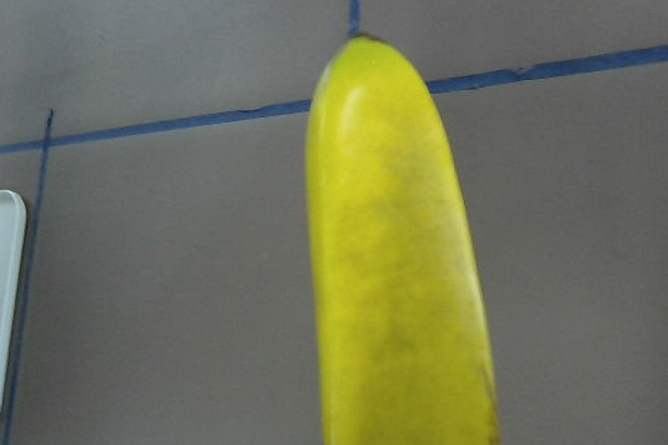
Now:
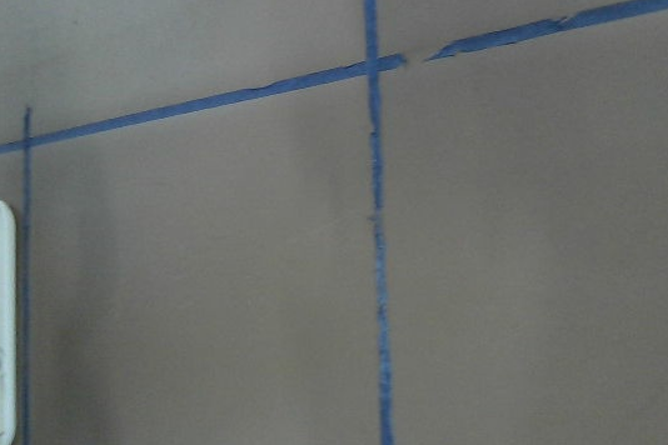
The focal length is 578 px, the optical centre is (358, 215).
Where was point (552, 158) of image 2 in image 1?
[499, 196]
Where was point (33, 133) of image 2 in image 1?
[53, 134]
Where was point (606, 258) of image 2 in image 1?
[538, 295]
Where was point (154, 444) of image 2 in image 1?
[119, 435]
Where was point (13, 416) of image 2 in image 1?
[0, 398]
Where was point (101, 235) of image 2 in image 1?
[99, 234]
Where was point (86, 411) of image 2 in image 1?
[64, 398]
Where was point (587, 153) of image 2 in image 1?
[530, 194]
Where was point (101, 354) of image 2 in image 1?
[84, 345]
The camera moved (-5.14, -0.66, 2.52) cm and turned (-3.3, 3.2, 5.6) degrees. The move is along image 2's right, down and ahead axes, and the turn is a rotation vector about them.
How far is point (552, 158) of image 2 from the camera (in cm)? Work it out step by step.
Match in image 1: (499, 196)
Lens distortion: small
Corrected for the turn = (499, 196) rotated by (3.3, -3.2, -5.6) degrees = (462, 151)
Parallax in x = 462 - 552 = -90 px
Pixels from centre = 462 - 358 = 104 px
Depth = (focal length * move right - pixels from centre * move ahead) / parallax = (578 * (-5.14) - 104 * 2.52) / (-90) = (-2970.92 - 262.08) / (-90) = -3233 / (-90) = 35.9 cm
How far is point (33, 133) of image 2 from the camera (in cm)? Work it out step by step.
Match in image 1: (53, 134)
Lens distortion: small
Corrected for the turn = (53, 134) rotated by (3.3, -3.2, -5.6) degrees = (-1, 130)
Parallax in x = -1 - 33 = -34 px
Pixels from centre = -1 - 358 = -359 px
Depth = (focal length * move right - pixels from centre * move ahead) / parallax = (578 * (-5.14) - (-359) * 2.52) / (-34) = (-2970.92 - (-904.68)) / (-34) = -2066.24 / (-34) = 60.8 cm
